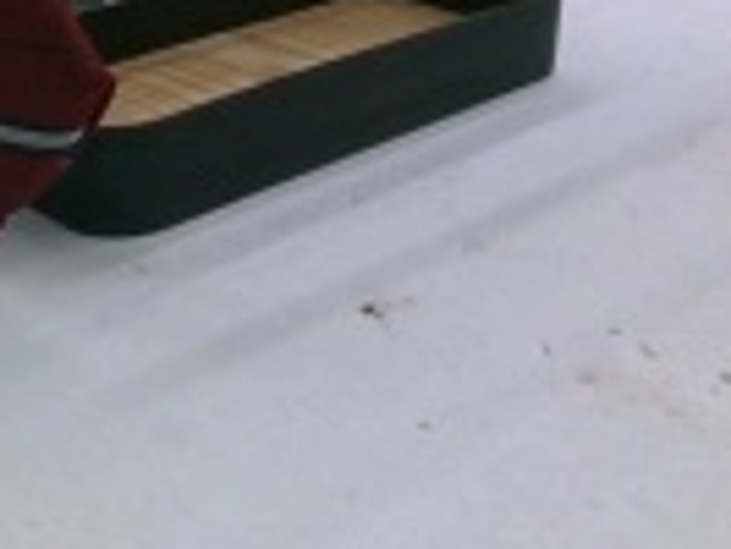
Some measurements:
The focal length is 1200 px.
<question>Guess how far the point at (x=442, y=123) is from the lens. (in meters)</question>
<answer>Approximately 0.375 meters</answer>
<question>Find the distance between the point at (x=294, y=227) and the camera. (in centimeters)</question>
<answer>Approximately 30.9 centimeters</answer>
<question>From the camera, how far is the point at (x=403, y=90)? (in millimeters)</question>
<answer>Approximately 358 millimeters</answer>
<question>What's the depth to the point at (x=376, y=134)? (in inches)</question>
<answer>Approximately 14.0 inches</answer>
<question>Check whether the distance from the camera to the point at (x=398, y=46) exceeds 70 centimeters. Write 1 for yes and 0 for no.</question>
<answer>0</answer>
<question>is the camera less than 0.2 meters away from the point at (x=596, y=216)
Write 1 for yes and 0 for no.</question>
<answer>0</answer>
